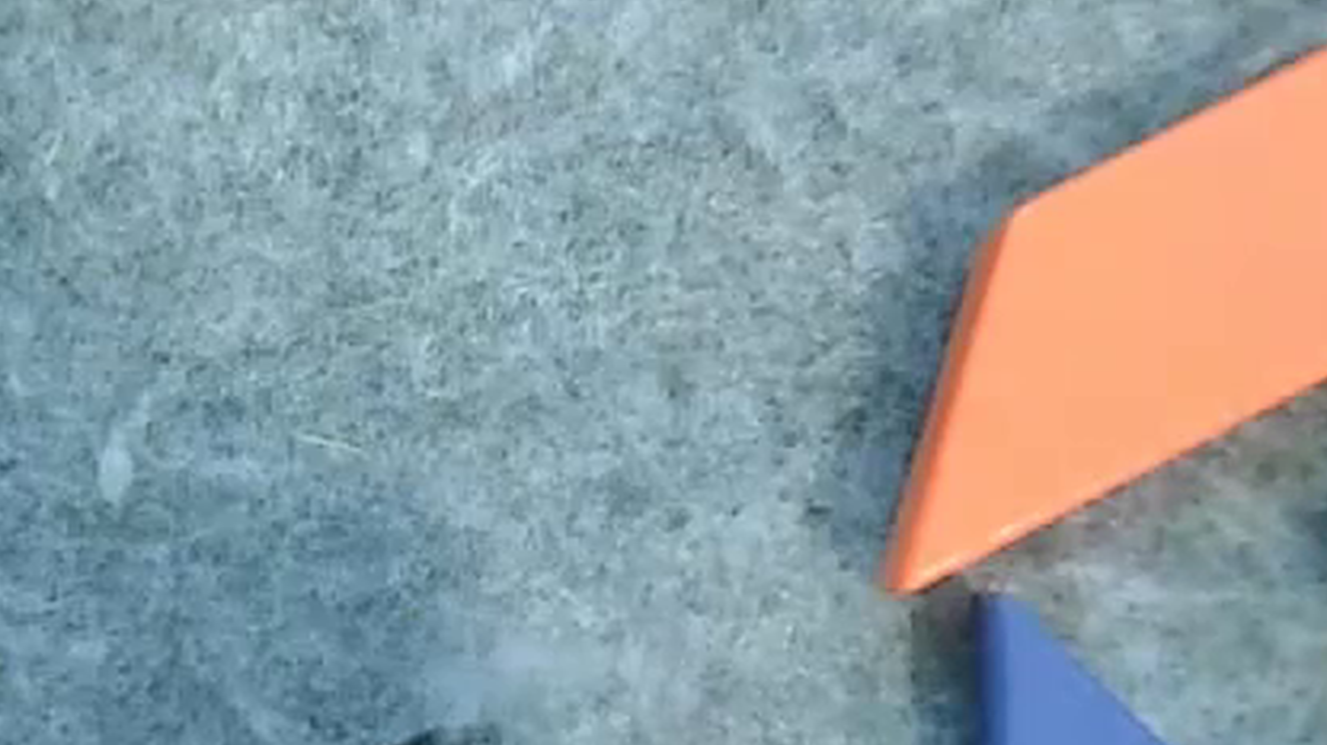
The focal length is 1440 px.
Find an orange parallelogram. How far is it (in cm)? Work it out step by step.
Pixel: (1245, 254)
Edges: (1130, 151), (1264, 409)
Apparent size = √((1264 - 1130)² + (409 - 151)²) = 291 px
Actual size ≈ 2.4 cm
Distance from the camera = focal length · actual size / apparent size = 1440 · 2.4 / 291 = 11.9 cm
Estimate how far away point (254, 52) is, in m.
0.139
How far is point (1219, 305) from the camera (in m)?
0.121
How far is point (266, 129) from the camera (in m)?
0.138
